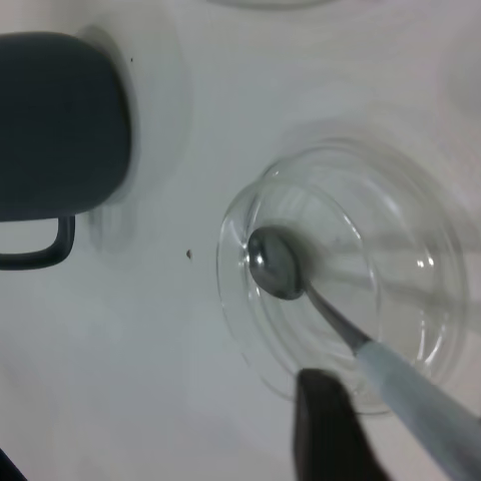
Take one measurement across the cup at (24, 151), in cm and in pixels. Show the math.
Physical size ≈ 12.4 cm
Edges: (7, 34), (42, 266)
Size in pixels = √((42 - 7)² + (266 - 34)²) = 235 px
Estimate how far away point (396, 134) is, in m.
0.17
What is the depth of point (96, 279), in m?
0.38
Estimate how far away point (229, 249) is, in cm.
25.2
